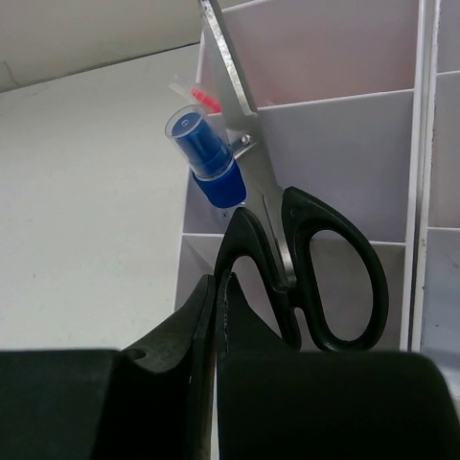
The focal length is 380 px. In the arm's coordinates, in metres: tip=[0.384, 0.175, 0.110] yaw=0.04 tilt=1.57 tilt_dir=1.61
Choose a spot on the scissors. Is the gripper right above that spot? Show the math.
Scissors: pixel (272, 229)
Spot straight below the gripper: (286, 359)
Gap right in the picture ≈ 0.025 m, after correcting for the viewing angle (in raw pixels, the point is left of the landing spot)
Gap up in the picture ≈ 0.012 m
Picture right, in the arm's axes = (cos(yaw), sin(yaw)) = (cos(0.04), sin(0.04)) = (0.999, 0.040)
Picture up, in the arm's axes = (-sin(yaw), cos(yaw)) = (-0.040, 0.999)
Move = gap right × picture right + gap up × picture up = 0.025 × (0.999, 0.040) + 0.012 × (-0.040, 0.999) = (0.024, 0.013) m
Target = tip + move = (0.384, 0.175) + (0.024, 0.013) = (0.408, 0.188) m
Length of the move = √(0.024² + 0.013²) = 0.027 m
Lined up (within 0.02 m)? 0.027 ≥ 0.02, so no
